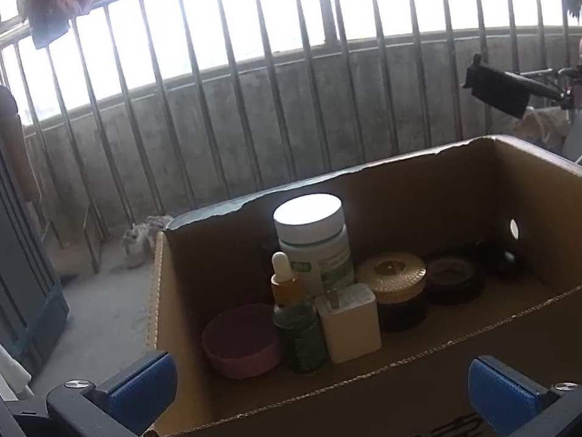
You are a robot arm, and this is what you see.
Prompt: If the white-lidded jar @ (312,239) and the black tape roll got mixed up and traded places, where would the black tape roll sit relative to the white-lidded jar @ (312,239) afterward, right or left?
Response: left

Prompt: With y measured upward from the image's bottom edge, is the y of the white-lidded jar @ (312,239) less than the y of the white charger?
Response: no

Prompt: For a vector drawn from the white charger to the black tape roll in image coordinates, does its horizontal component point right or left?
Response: right

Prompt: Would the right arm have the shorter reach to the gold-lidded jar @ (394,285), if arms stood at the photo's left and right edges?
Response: yes

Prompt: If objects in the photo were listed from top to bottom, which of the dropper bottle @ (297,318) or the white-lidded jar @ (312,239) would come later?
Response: the dropper bottle

